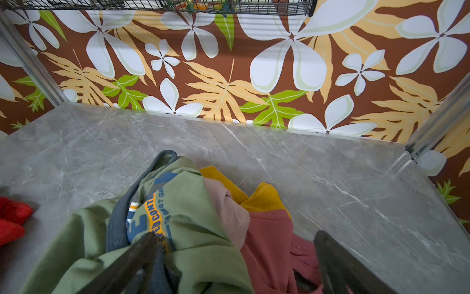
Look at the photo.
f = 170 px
Question: In the wrist camera, up or down from the end effector centerline, how far is the dusty-rose garment located at (276, 252), in millimetres? Count up as positive.
Answer: -122

Question: Along the gripper's pointing direction, how far is the fingertip plane from the cloth located at (234, 215), in millimetres?
Answer: 82

Question: Say the depth of the dusty-rose garment located at (276, 252). (Unit: millimetres)
Answer: 211

Question: Does the end effector need a leftward or rightward shift to align with the dusty-rose garment located at (276, 252)?
Answer: right

